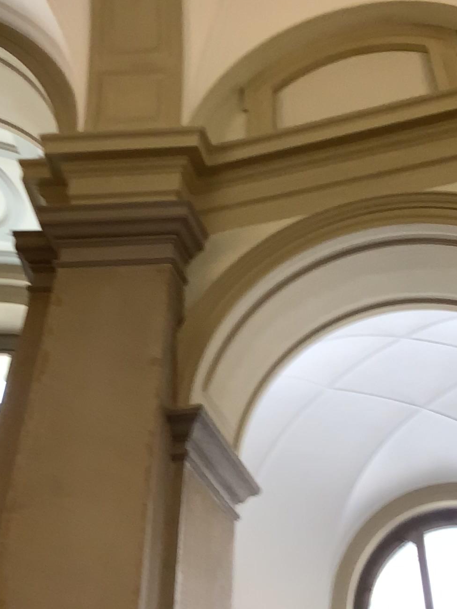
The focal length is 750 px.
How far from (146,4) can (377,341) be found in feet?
8.02

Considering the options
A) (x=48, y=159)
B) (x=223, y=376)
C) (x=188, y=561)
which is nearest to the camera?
(x=188, y=561)

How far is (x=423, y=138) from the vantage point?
3644mm

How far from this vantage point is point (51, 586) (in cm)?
263

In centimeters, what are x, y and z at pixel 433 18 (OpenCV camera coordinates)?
(113, -157, 405)

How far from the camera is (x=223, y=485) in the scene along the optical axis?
340 centimetres

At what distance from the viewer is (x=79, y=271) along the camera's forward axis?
3.52 meters

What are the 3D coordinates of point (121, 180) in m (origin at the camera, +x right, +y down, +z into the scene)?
(-0.55, -0.64, 3.84)

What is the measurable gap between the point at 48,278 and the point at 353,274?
4.86 ft

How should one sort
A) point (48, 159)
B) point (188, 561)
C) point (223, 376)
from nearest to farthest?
point (188, 561), point (223, 376), point (48, 159)

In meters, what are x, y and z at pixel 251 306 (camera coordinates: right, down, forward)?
(0.11, 0.01, 3.59)

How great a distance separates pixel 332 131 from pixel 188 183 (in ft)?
2.60

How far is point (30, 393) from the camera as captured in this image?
3135 millimetres

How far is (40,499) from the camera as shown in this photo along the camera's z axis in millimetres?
2841

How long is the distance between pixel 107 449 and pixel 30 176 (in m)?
1.74

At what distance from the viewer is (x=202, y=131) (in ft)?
13.5

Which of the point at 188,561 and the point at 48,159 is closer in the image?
the point at 188,561

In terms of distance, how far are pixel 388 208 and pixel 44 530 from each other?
204 centimetres

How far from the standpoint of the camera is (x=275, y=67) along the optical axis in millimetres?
4385

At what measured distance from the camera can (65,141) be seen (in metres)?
3.94

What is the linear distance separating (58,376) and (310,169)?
1617 mm

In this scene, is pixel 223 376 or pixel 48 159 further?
pixel 48 159
